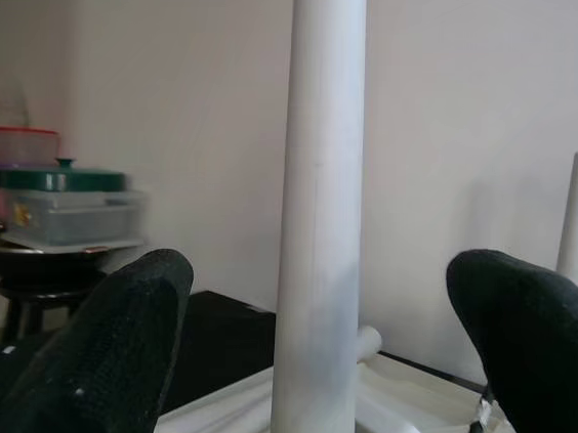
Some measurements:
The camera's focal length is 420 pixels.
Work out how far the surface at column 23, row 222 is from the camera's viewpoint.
Around 35.5 inches
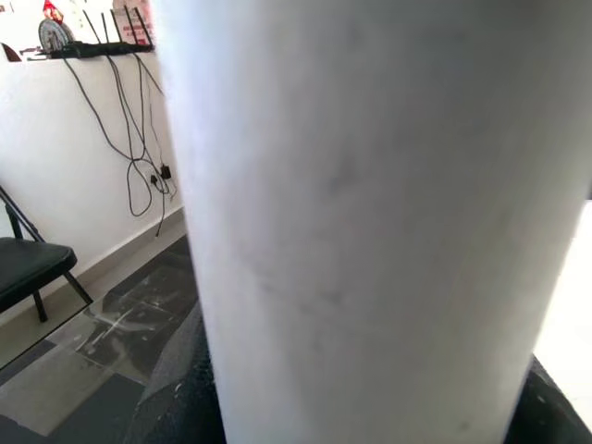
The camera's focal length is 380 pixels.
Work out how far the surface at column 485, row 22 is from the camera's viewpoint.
Around 1.6 inches
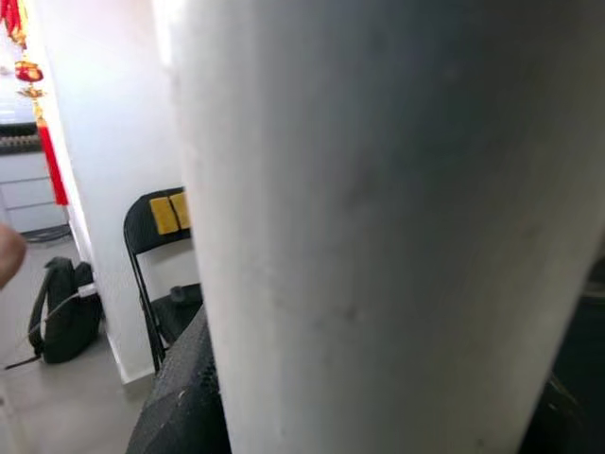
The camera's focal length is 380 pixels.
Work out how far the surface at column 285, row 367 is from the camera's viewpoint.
Around 2.3 inches
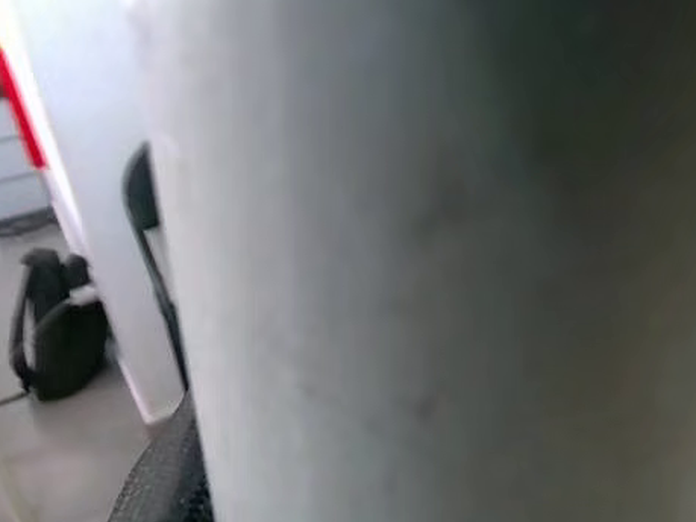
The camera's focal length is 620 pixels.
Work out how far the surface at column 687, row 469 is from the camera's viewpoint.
Around 2.2 inches
